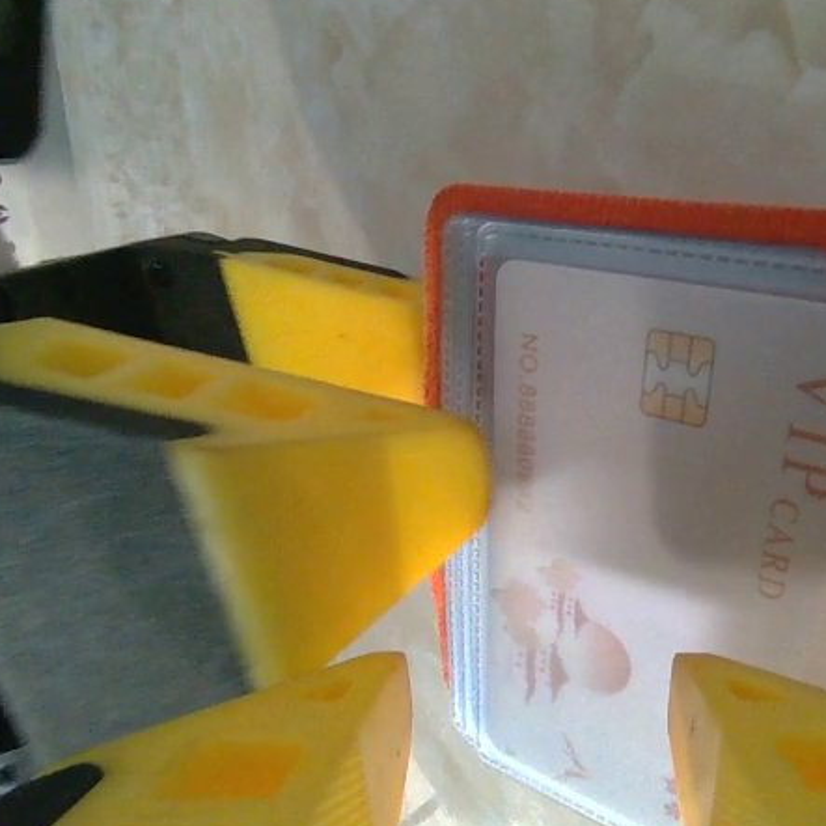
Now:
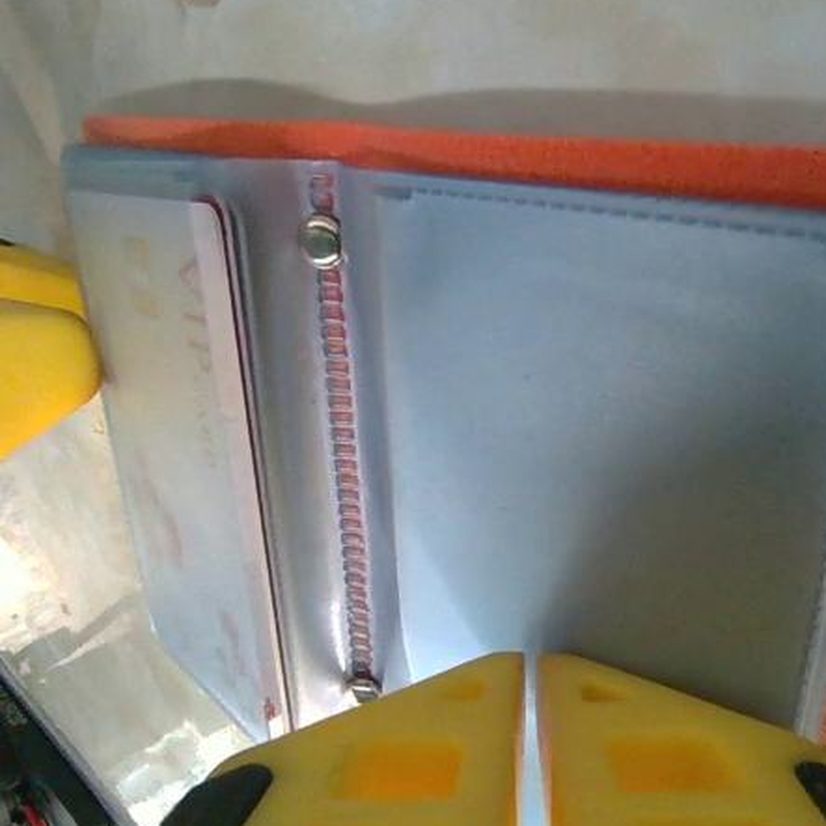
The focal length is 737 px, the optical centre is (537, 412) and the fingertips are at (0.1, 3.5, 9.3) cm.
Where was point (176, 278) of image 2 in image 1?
[788, 390]
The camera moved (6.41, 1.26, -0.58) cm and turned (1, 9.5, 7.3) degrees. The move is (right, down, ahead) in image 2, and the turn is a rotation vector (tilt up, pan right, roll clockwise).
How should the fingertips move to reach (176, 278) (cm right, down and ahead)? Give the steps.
Same point in image 1: (788, 390)
Lens distortion: small
Without the rotation = (788, 390) rotated by (-1, -9.5, -7.3) degrees = (654, 381)
Parallax in x = 654 − 176 = 478 px
Pixels from centre = 654 − 537 = 117 px
Depth = (focal length × move right − pixels from centre × move ahead) ÷ parallax = (737 × 6.41 − 117 × (-0.58)) ÷ 478 = (4724.17 − (-67.86)) ÷ 478 = 4792.03 ÷ 478 = 10.0 cm
Right of the camera = (x − centre x) × depth ÷ focal length = (176 − 537) × 10.0 ÷ 737 = -4.9 cm
Down from the camera = (y − centre y) × depth ÷ focal length = (278 − 412) × 10.0 ÷ 737 = -1.8 cm
Offset = (right, down, depth) − fingertips = (-4.9, -1.8, 10.0) − (0.1, 3.5, 9.3) = (-5.0, -5.3, 0.7) cm
Is that point where the fingertips would close? no
